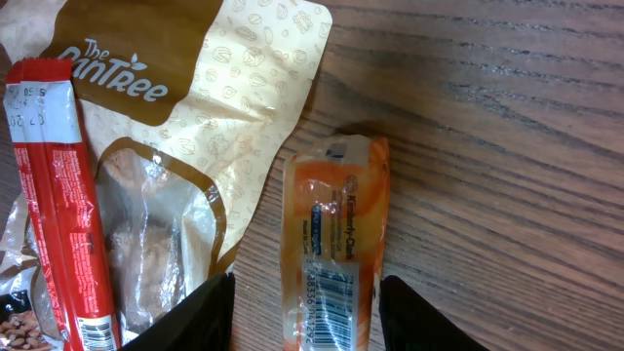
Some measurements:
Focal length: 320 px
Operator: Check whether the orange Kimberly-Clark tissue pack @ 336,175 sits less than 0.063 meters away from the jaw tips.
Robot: yes
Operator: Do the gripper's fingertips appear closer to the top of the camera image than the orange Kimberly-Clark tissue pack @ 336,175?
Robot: no
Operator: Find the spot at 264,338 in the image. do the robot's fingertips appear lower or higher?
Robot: higher
